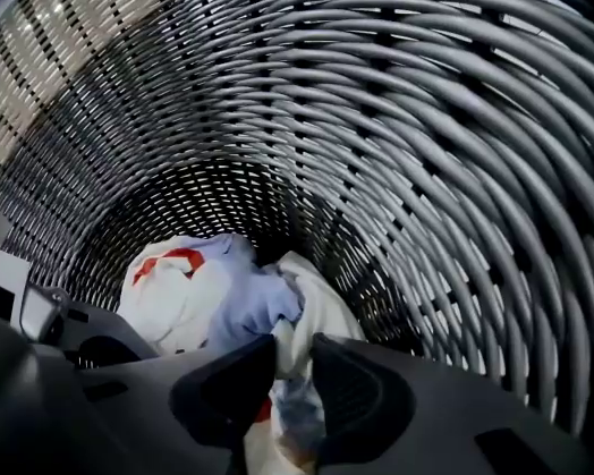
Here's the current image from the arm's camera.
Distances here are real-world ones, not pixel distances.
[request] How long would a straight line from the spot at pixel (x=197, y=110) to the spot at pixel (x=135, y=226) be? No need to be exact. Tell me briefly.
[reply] Roughly 16 cm.
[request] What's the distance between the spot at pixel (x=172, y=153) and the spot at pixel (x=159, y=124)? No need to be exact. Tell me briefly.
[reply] Around 3 cm, point to point.
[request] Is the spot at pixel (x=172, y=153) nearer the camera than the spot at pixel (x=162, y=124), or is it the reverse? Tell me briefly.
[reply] Looks like the spot at pixel (x=162, y=124).
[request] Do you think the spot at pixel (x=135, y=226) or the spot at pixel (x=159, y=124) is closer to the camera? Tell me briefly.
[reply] The spot at pixel (x=159, y=124), it seems.
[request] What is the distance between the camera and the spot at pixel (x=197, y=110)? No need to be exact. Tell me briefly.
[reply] About 11 cm.
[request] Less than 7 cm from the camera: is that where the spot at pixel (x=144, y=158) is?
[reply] No
